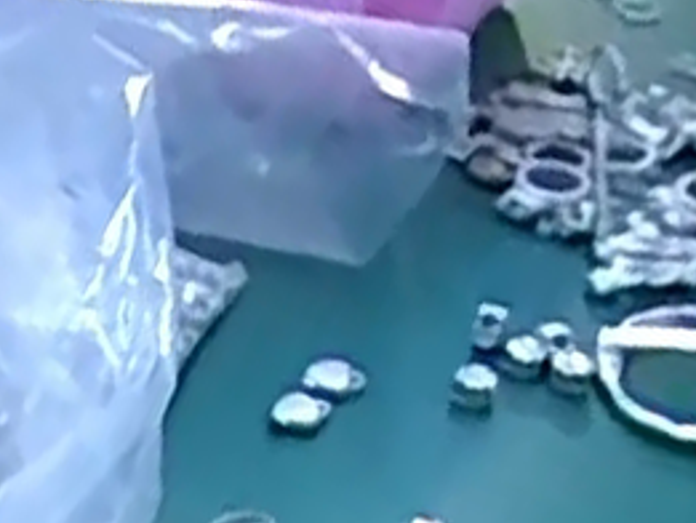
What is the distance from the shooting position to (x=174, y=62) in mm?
478

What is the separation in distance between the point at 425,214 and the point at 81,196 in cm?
14.8

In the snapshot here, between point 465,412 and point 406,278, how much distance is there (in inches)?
2.04

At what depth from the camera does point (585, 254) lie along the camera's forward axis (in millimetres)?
563

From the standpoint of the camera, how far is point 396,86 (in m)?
0.509

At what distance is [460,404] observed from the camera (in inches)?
19.89

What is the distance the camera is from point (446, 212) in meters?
0.580

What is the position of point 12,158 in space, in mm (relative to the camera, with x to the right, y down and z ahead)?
(-86, -27, 456)

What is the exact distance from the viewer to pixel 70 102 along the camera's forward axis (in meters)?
0.456

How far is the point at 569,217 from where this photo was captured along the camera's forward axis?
1.889 ft

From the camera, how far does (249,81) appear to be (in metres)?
0.504

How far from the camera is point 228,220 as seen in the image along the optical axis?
54.0cm

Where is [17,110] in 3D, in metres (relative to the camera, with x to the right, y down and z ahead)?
(-0.084, -0.039, 0.453)

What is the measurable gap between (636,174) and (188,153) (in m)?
0.166

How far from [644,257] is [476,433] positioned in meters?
0.093

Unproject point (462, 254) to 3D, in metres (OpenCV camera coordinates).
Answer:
(0.035, -0.002, 0.559)
